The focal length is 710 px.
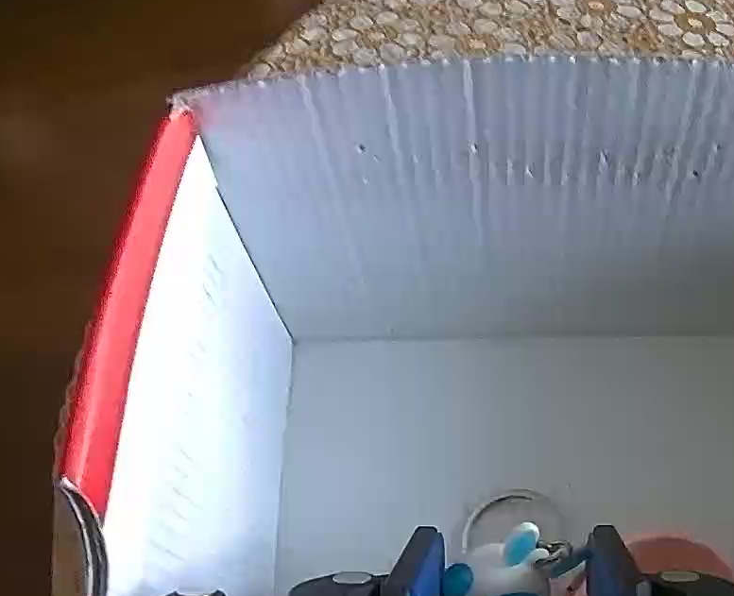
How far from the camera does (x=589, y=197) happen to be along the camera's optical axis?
6.33 inches

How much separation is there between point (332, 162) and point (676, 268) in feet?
0.316

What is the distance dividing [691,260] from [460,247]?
2.45 inches

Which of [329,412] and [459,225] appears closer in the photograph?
[459,225]

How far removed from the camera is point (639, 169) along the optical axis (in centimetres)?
15.1

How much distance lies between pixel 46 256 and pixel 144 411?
3.355ft

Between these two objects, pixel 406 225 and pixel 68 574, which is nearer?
pixel 406 225

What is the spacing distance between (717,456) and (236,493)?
0.452 feet

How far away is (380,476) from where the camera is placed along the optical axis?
0.675 ft

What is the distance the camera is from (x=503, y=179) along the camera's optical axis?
158 mm

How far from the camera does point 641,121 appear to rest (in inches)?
5.51

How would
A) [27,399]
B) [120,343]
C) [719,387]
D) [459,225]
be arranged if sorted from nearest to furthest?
1. [120,343]
2. [459,225]
3. [719,387]
4. [27,399]

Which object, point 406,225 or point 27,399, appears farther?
point 27,399

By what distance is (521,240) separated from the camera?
175mm

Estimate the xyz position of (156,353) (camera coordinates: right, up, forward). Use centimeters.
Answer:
(-4.2, -1.0, 13.7)

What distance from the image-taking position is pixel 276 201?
0.171 meters

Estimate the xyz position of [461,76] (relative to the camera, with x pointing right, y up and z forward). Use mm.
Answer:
(17, 44, 136)

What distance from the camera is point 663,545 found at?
0.155 metres

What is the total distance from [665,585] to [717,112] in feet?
0.322

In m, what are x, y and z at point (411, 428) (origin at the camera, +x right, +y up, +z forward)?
(0.013, -0.039, 0.210)

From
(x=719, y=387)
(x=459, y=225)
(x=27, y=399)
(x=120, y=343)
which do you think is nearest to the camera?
(x=120, y=343)

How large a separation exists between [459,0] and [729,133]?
22.9 centimetres

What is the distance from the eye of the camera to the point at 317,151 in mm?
156
